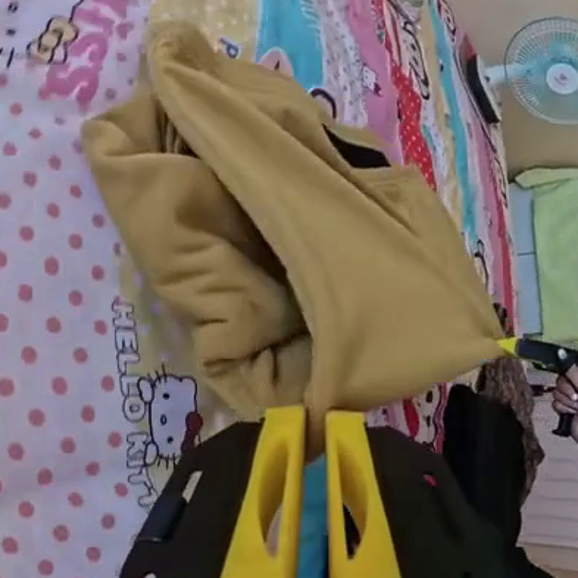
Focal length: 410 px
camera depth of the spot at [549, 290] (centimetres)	162
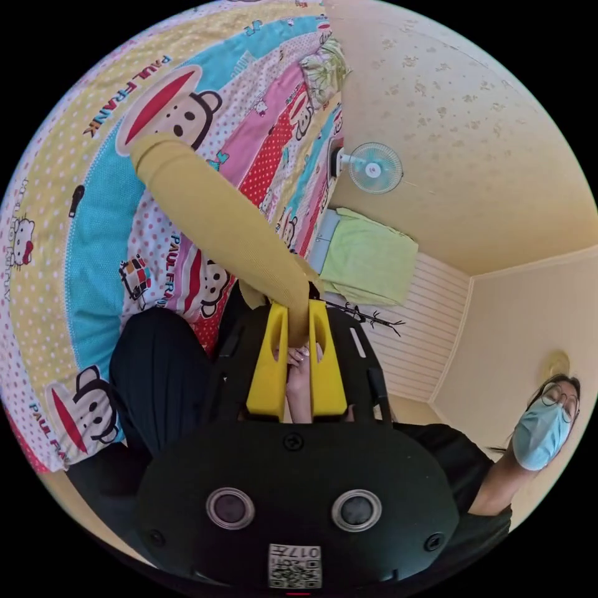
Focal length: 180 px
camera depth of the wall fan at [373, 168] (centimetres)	73
